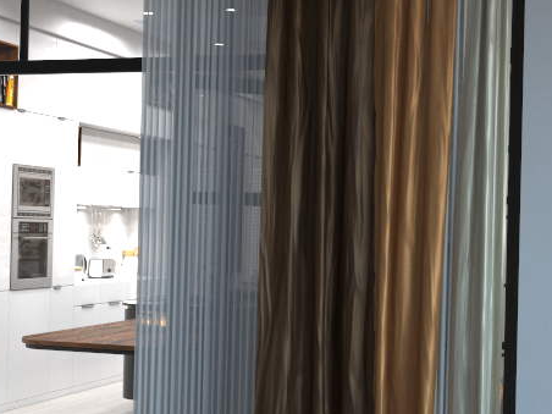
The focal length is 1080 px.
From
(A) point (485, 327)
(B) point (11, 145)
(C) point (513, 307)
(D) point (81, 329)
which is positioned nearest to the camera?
(A) point (485, 327)

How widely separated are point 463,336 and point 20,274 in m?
5.80

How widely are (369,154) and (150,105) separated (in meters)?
0.87

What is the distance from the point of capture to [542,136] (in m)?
3.54

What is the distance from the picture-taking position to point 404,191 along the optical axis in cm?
359

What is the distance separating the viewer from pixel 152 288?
3975 mm

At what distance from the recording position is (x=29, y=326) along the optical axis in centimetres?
896

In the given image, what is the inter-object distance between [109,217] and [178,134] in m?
7.47

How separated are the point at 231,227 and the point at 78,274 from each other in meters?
6.16

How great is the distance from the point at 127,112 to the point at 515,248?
717 centimetres

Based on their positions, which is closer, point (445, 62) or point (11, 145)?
point (445, 62)

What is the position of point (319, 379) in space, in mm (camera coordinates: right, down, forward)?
(145, 574, 3595)

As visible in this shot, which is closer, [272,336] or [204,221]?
[272,336]

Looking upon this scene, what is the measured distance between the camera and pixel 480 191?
3.54 meters

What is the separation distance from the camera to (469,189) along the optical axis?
353cm

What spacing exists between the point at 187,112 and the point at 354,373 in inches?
43.8

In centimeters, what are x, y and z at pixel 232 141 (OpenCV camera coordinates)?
(-15, -23, 386)

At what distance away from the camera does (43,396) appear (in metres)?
9.16

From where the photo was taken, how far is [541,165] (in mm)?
3535

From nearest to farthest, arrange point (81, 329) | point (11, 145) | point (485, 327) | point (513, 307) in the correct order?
1. point (485, 327)
2. point (513, 307)
3. point (81, 329)
4. point (11, 145)

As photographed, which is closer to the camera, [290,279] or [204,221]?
[290,279]

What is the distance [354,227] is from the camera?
3627 mm

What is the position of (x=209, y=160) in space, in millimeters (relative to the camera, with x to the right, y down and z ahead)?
(-236, -165, 3882)
